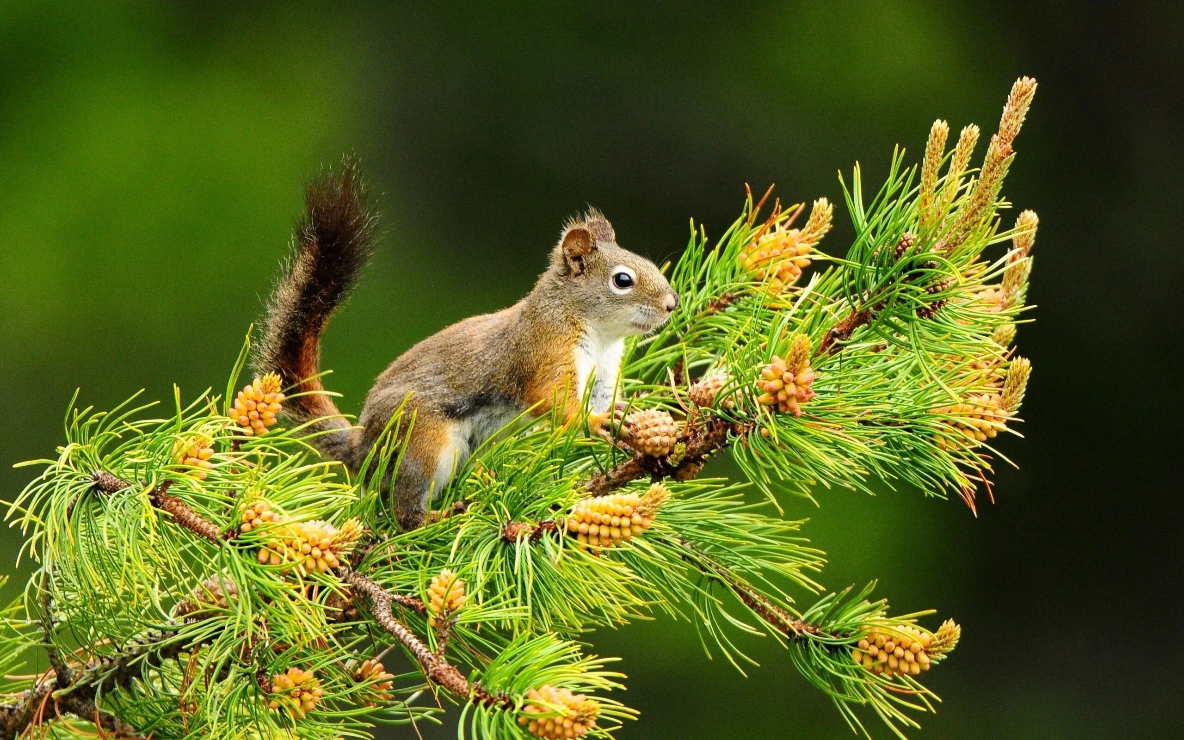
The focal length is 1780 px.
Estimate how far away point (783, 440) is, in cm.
78.6
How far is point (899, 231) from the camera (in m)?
0.789
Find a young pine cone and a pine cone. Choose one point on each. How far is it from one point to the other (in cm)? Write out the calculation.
Young pine cone: pixel (313, 545), depth: about 73.4 cm
Pine cone: pixel (614, 516), depth: about 72.5 cm
Offset across the image: about 12.5 cm
Depth offset = 73.4 - 72.5 = 0.9 cm
Total distance = sqrt(offset across the image^2 + depth offset^2) = sqrt(12.5^2 + 0.9^2) = 12.5 cm
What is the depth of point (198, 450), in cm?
75.6
